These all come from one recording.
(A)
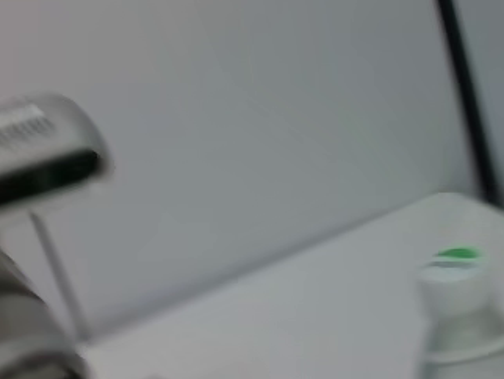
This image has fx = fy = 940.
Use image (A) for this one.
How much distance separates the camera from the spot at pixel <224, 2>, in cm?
80.7

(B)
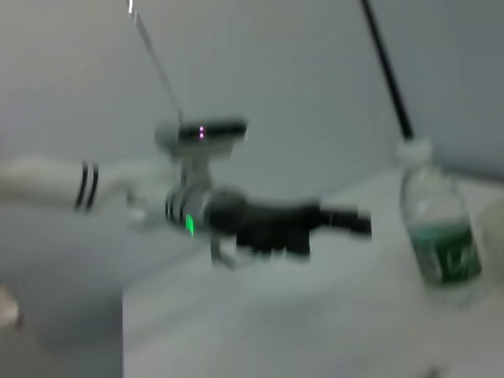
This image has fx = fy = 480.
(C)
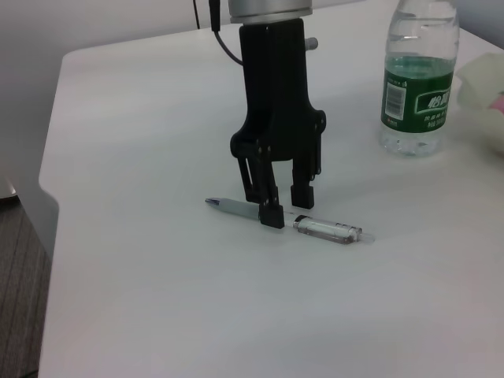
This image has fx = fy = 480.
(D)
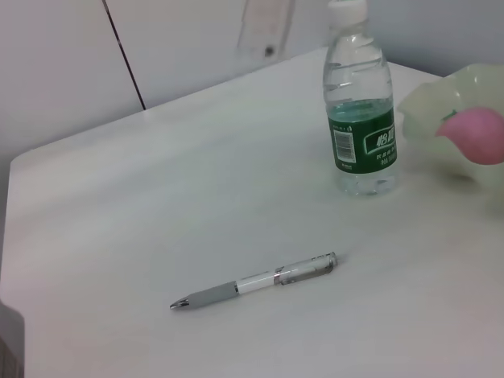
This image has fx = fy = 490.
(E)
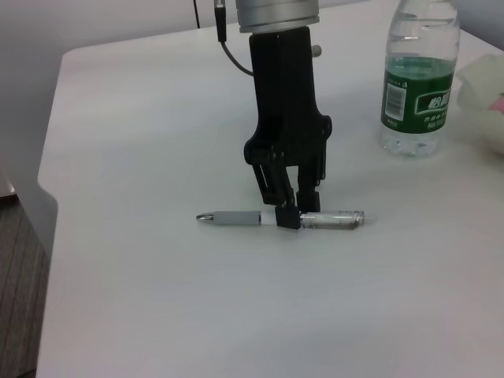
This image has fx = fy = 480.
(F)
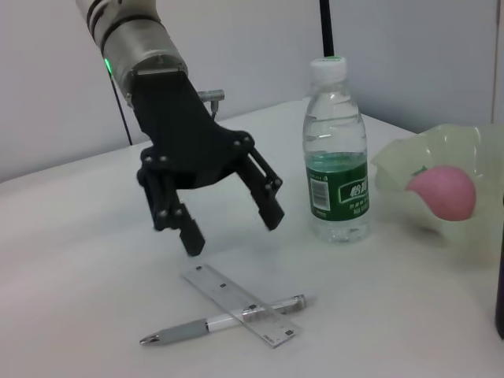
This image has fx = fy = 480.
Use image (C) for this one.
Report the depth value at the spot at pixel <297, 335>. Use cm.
30.6

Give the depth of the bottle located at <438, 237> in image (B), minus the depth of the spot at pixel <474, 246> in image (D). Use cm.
7.3

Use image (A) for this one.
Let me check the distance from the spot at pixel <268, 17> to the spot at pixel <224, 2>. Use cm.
4.1

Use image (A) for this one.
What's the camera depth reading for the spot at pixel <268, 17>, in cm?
82.1

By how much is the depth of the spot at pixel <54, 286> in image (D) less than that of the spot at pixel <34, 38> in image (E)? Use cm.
28.7

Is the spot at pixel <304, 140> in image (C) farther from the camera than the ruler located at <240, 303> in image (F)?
No.

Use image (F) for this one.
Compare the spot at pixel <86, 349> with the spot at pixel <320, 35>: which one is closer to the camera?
spot at pixel <86, 349>

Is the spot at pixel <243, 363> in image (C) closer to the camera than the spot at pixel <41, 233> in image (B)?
Yes.

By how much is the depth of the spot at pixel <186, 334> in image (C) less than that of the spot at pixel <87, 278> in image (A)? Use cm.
50.4

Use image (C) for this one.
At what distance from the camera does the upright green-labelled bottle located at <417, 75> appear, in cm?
40.3

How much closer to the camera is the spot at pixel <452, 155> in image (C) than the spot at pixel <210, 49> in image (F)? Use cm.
38.6

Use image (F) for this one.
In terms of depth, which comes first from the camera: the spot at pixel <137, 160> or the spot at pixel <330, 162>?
spot at pixel <330, 162>

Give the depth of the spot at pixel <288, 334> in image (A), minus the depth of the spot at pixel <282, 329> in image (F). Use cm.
38.3

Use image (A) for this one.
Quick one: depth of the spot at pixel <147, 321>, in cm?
85.3

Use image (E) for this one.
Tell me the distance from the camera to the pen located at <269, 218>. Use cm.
39.4

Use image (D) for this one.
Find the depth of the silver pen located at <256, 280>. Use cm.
39.0

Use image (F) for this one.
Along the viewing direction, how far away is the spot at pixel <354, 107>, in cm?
43.0

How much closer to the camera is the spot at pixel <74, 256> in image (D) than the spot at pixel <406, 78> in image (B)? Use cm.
39.4

